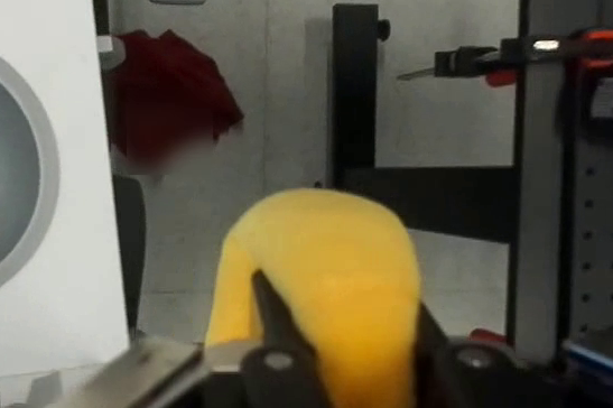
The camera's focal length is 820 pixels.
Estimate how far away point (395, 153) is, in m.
1.432
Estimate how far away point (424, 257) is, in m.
1.500
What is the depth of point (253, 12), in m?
1.401
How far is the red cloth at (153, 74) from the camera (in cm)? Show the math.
True size ≈ 20.0 cm
Opposite edges: (134, 33), (185, 143)
Size in the image = √((185 − 134)² + (143 − 33)²) = 121 px
Depth = focal length × true size ÷ size in the image = 820 × 20.0 ÷ 121 = 135.5 cm
